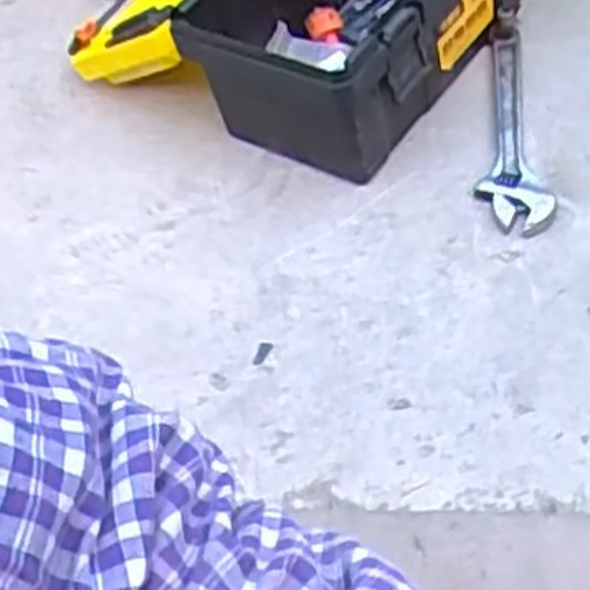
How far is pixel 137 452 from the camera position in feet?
0.968

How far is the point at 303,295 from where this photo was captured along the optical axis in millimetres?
979

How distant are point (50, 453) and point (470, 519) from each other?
1.897 feet

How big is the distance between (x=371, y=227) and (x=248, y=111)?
0.172m

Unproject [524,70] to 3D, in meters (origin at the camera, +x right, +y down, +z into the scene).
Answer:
(0.256, -0.250, 1.127)

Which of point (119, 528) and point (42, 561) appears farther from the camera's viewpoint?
point (119, 528)

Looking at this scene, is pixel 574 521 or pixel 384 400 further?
pixel 384 400

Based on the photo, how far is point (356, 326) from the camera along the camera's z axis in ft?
3.106

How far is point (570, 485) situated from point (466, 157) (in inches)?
15.48

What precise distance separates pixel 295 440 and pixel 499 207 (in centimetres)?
31.5

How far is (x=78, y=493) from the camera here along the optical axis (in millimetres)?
274

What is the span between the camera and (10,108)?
1.235 m

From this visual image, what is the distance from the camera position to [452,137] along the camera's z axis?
108.4cm

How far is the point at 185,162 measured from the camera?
3.614 feet

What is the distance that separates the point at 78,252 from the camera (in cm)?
105.8

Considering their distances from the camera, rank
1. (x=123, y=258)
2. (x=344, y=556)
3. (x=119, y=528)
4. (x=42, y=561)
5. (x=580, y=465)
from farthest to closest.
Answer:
(x=123, y=258)
(x=580, y=465)
(x=344, y=556)
(x=119, y=528)
(x=42, y=561)

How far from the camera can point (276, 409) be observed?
901mm

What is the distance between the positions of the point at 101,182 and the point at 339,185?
0.258 metres

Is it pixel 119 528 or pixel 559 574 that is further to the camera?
pixel 559 574

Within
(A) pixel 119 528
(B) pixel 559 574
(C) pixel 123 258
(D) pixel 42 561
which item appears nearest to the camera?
(D) pixel 42 561

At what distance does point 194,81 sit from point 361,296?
0.313 m

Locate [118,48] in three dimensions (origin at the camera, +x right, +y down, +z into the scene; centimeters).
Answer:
(-19.1, -26.5, 110.9)

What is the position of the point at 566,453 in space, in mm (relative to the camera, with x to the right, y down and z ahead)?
(224, 131, 820)
